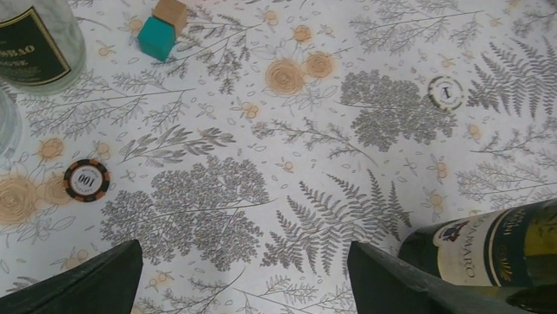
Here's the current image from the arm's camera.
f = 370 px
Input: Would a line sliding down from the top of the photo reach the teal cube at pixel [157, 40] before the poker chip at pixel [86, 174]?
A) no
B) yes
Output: B)
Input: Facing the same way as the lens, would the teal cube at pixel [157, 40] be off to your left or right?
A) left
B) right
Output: A)
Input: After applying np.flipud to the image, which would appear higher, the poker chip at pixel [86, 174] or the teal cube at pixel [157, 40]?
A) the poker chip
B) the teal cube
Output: A)
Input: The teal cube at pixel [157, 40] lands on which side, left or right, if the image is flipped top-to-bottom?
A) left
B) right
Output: A)
